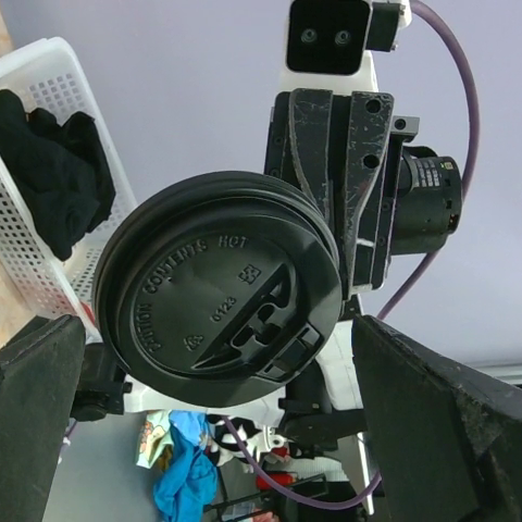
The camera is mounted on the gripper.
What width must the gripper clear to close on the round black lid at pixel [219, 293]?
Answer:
Close to 3.3 inches.
